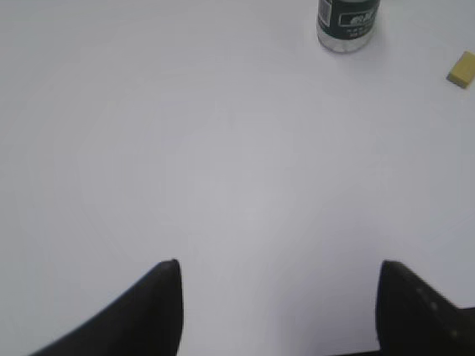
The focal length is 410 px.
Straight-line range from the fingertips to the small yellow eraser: 37.6 cm.
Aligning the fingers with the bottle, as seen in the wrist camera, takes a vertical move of 7.2 cm up.
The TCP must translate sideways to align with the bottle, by 6.9 cm to the right.
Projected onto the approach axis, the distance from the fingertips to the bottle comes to 31.9 cm.
